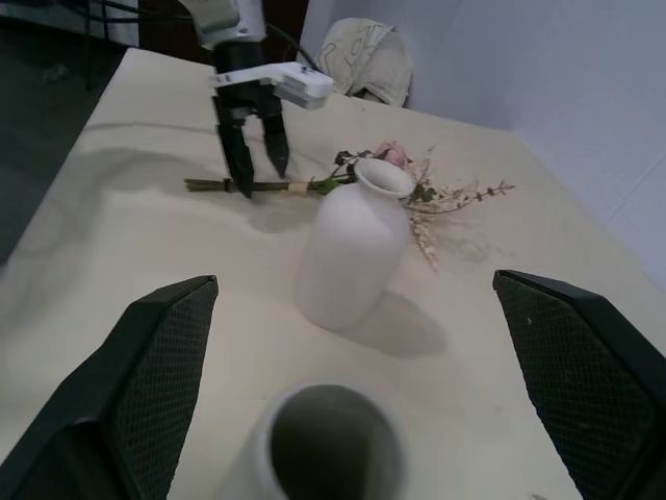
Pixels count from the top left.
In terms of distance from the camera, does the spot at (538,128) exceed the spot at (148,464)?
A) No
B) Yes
B)

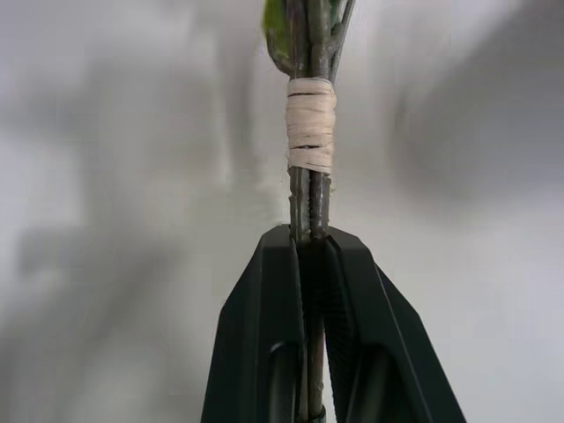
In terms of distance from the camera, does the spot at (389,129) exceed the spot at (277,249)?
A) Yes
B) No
A)

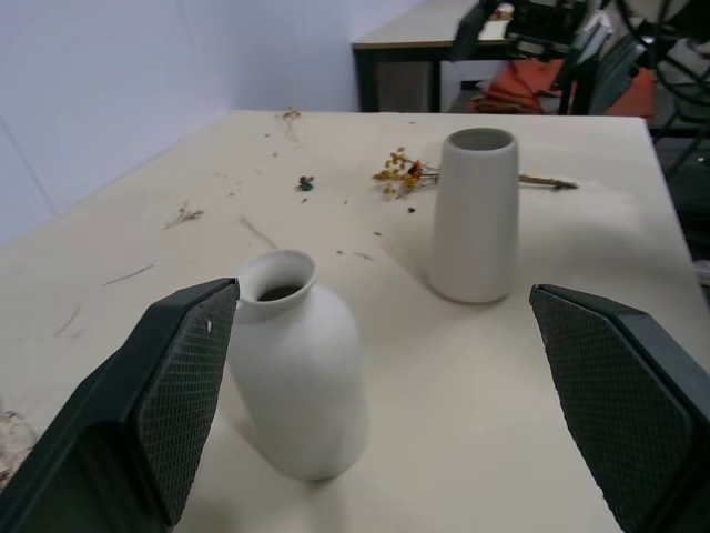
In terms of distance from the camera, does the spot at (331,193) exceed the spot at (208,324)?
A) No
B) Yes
B)

